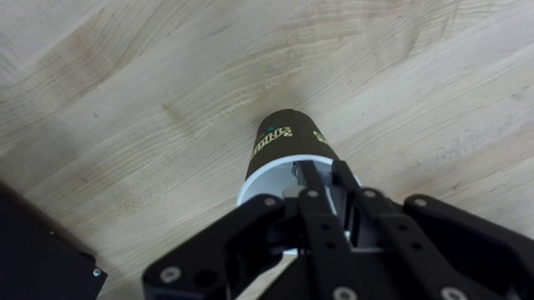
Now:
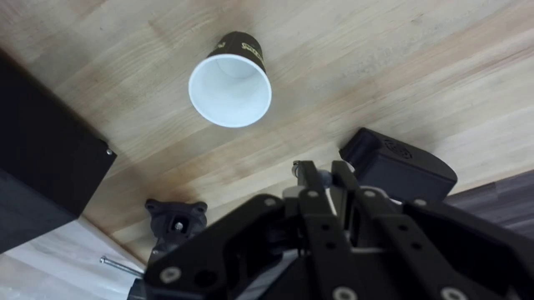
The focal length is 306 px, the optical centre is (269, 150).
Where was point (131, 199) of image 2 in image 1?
out of view
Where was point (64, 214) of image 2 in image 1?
out of view
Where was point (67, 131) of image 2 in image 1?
[38, 251]
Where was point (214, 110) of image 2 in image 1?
hidden
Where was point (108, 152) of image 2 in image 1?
[96, 273]
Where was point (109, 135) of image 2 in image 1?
[98, 246]
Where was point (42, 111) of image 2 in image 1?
[4, 227]
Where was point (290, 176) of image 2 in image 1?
hidden
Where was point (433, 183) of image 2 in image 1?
out of view
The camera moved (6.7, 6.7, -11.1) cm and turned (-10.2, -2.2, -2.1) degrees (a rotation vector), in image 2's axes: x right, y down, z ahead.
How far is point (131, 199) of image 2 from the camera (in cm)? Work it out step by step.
Match in image 1: out of view, so can't triangulate
Estimated depth ≈ 62.0 cm
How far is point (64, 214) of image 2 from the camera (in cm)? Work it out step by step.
Match in image 1: out of view, so can't triangulate
Estimated depth ≈ 40.8 cm
